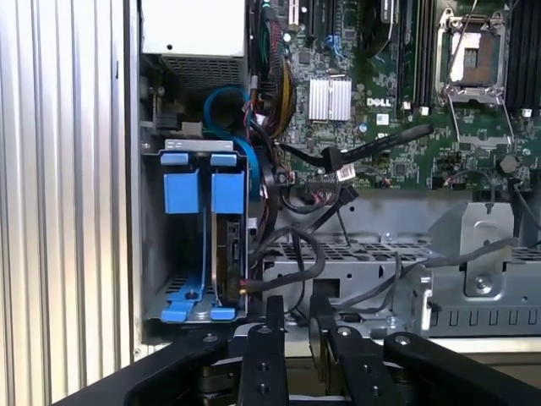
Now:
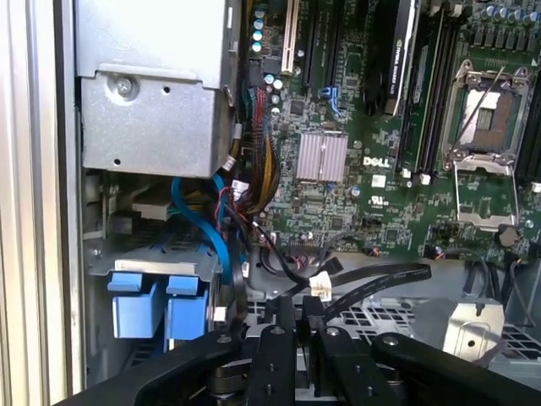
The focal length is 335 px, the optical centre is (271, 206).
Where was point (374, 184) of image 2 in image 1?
[378, 123]
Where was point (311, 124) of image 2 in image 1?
[318, 72]
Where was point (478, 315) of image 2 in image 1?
[488, 214]
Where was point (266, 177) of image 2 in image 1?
[285, 95]
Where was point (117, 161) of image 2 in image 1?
[170, 47]
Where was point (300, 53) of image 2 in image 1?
[304, 9]
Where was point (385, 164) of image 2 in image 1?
[387, 104]
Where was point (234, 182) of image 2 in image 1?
[256, 115]
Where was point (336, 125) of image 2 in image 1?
[340, 71]
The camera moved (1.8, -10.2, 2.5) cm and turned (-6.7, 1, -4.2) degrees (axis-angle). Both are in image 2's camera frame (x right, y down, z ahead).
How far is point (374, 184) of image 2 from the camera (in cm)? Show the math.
Same point in image 1: (378, 123)
Lens distortion: small
With the camera's turn undone = (378, 123) rotated by (6.7, -1, 4.2) degrees = (383, 89)
Shift in y = 89 - 184 = -95 px
Pixels from centre = 89 - 206 = -117 px
Depth = (focal length * move down - pixels from centre * move ahead) / shift = (335 * (-10.2) - (-117) * 2.5) / (-95) = (-3417 - (-292.5)) / (-95) = -3124.5 / (-95) = 32.9 cm
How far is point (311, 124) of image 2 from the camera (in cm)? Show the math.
Same point in image 1: (318, 72)
Lens distortion: small
With the camera's turn undone = (318, 72) rotated by (6.7, -1, 4.2) degrees = (326, 28)
Shift in y = 28 - 124 = -96 px
Pixels from centre = 28 - 206 = -178 px
Depth = (focal length * move down - pixels from centre * move ahead) / shift = (335 * (-10.2) - (-178) * 2.5) / (-96) = (-3417 - (-445)) / (-96) = -2972 / (-96) = 31.0 cm
